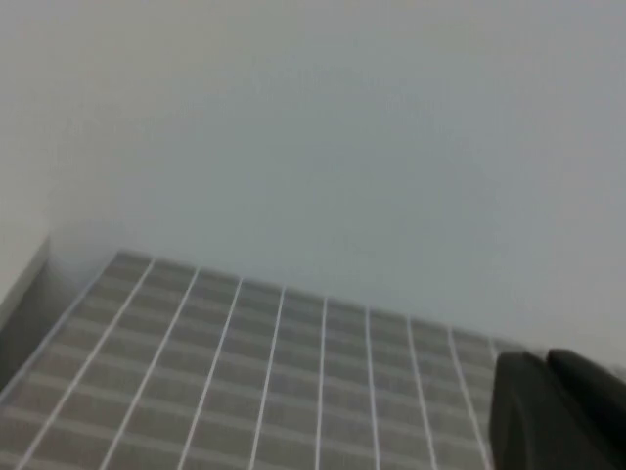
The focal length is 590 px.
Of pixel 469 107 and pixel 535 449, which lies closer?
pixel 535 449

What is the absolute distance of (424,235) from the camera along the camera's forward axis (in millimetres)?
504

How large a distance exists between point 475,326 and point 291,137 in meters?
0.254

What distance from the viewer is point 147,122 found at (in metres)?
0.465

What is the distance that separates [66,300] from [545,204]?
0.426 meters

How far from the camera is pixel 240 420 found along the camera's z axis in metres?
0.382

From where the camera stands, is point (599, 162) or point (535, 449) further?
point (599, 162)

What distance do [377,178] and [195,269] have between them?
0.175m

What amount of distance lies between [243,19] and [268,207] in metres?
0.146

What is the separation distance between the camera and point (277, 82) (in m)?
0.446

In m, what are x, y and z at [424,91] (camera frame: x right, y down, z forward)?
(0.086, -0.113, 0.444)

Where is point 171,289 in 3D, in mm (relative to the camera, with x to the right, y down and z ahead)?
(-112, 38, 482)

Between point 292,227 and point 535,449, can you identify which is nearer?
point 535,449

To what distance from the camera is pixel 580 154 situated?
0.475 meters

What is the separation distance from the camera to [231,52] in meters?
0.438

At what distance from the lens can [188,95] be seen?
0.454 meters

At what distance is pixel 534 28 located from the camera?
1.388 ft

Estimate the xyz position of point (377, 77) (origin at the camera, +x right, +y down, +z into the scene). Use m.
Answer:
(0.050, -0.122, 0.440)

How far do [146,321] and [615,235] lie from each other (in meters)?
0.401

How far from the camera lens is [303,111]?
0.451 m

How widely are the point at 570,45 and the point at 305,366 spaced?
0.304 metres
